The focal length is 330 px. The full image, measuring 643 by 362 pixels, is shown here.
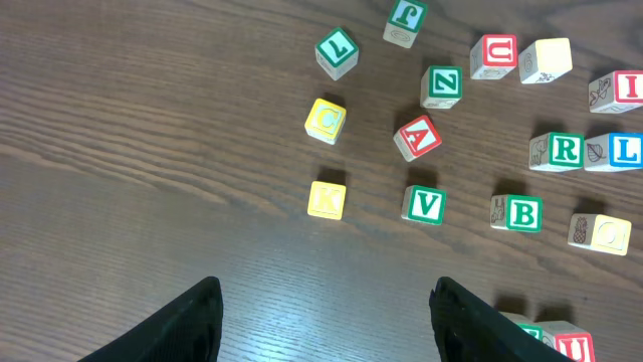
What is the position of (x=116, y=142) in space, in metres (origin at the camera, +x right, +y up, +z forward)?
(-0.212, 0.040, 0.331)

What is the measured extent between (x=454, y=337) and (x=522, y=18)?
36.3 cm

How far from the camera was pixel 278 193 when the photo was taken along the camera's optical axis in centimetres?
31.9

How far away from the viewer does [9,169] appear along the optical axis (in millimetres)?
333

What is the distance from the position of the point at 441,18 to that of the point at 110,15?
0.347m

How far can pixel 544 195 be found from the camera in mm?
309

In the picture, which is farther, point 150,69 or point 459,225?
point 150,69

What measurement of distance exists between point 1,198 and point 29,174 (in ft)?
0.120

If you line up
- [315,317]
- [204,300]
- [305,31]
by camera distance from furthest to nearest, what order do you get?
[305,31]
[315,317]
[204,300]

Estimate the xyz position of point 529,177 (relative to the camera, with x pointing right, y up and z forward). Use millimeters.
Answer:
(198, 4, 311)

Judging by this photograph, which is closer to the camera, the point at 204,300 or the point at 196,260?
the point at 204,300

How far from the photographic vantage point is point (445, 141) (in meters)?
0.317

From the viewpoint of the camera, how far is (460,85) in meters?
0.290

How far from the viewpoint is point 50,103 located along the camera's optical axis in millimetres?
338

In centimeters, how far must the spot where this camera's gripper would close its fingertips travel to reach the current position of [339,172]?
22.8

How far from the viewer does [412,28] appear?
29.8 cm

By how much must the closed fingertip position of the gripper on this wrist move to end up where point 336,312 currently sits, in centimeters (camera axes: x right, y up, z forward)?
(1.2, -9.0, 21.3)

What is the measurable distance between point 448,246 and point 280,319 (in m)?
0.173

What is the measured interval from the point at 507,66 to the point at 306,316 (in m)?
0.294

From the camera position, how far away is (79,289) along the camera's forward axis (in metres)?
0.319

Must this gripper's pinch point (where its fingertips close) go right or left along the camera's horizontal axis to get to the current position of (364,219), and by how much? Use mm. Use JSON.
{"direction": "right", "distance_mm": 40}

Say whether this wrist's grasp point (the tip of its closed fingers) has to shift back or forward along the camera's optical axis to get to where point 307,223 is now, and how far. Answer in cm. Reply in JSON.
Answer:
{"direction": "forward", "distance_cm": 22.1}

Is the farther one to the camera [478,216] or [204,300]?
[478,216]

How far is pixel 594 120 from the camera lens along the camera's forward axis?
0.313 m

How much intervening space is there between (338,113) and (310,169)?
0.062 metres

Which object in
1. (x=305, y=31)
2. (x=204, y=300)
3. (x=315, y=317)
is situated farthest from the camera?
(x=305, y=31)

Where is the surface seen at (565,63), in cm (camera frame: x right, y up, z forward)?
(21.5, 10.5, 28.8)
